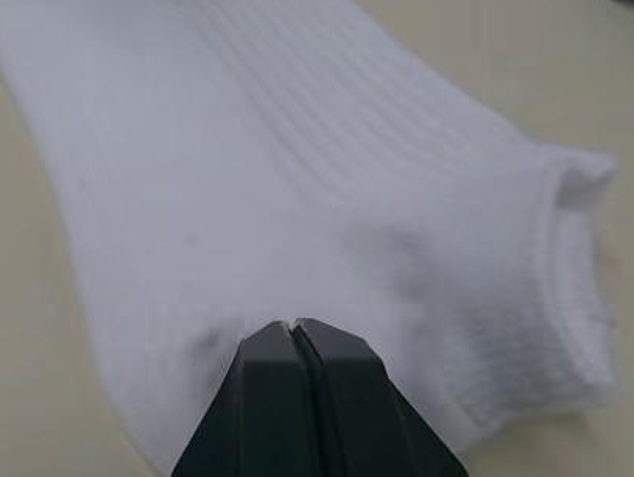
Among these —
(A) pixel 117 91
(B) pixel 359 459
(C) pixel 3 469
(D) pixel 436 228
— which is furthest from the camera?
(A) pixel 117 91

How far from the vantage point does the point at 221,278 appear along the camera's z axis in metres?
0.109

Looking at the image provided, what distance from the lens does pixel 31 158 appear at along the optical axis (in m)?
0.117

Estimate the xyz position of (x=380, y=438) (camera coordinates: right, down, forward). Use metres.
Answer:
(0.007, 0.021, 0.065)

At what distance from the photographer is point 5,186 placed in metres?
0.113

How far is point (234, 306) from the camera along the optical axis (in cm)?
10.5

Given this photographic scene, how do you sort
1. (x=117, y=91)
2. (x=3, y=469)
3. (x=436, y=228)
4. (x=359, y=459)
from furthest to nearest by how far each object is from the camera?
(x=117, y=91) > (x=436, y=228) > (x=3, y=469) > (x=359, y=459)

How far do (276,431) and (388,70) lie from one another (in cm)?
10.1

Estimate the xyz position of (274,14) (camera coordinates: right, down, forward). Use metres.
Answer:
(-0.011, -0.054, 0.150)

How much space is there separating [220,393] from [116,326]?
0.037 m

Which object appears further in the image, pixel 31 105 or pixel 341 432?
pixel 31 105

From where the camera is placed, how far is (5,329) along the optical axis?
0.324ft

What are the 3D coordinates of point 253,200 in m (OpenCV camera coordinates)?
(-0.013, -0.007, 0.120)

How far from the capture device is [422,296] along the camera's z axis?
0.102 m

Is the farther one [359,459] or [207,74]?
[207,74]

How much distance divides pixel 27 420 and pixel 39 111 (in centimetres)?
6.5

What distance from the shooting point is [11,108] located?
12.3cm

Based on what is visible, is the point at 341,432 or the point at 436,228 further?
the point at 436,228

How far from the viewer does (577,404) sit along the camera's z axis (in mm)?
91

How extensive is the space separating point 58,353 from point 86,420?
0.042ft

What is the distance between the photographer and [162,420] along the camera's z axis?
0.095m

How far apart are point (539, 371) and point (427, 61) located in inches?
3.38
